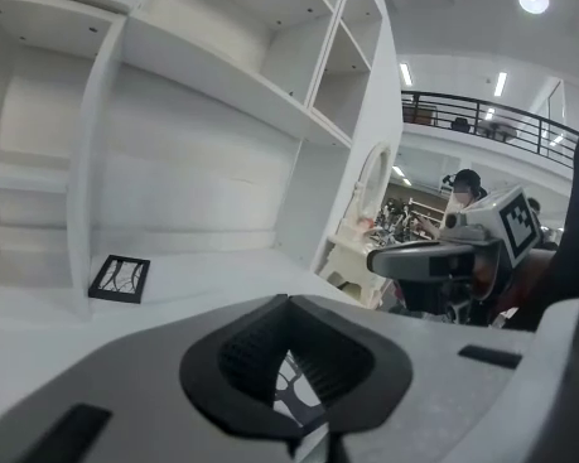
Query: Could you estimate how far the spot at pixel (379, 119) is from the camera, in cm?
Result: About 126.0 centimetres
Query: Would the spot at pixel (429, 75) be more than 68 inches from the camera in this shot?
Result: Yes
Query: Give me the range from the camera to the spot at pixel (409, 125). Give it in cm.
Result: About 334.0 centimetres
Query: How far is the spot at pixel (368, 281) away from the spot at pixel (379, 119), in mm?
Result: About 1229 millimetres
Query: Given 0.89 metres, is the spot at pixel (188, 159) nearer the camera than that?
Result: Yes
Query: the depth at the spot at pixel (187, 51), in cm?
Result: About 21.0 centimetres
